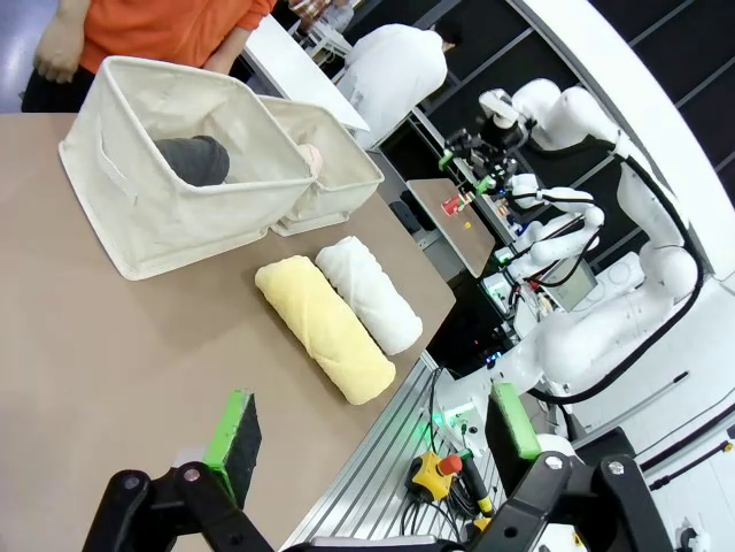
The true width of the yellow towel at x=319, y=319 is 77 millimetres.
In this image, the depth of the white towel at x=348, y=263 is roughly 666 millimetres.
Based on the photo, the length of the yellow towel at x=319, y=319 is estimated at 213 millimetres.
